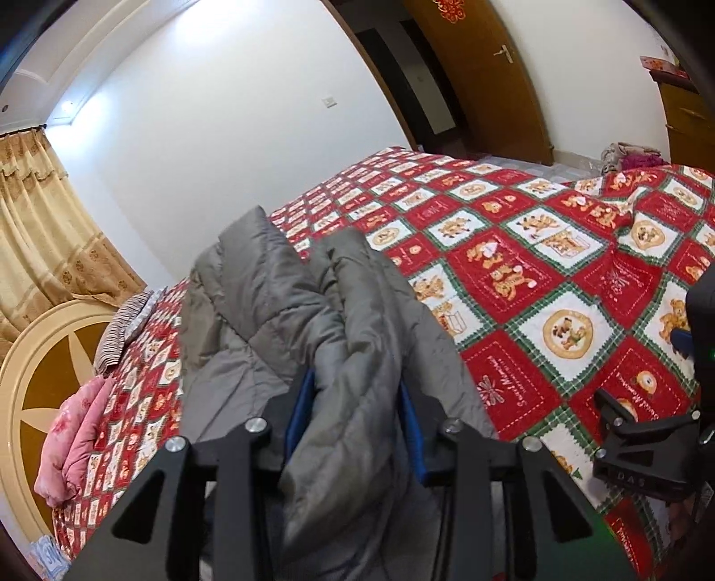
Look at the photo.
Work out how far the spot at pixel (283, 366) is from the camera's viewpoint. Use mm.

160

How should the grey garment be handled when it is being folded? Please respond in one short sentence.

Grip the fabric gently and fold it slowly so that it does not snag or tear.

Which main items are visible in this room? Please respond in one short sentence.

A bed with a patterned red cover, a grey garment, pillows, a curtain, a door and black grippers are visible.

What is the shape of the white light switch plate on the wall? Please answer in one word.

Square

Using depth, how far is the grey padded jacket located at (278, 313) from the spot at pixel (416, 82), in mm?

4317

